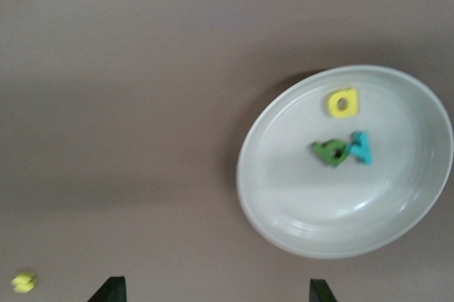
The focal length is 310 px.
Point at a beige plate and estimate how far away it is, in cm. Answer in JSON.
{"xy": [400, 211], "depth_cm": 32.4}
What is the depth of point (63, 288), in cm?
39.9
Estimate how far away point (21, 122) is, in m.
0.29
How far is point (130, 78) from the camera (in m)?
0.28
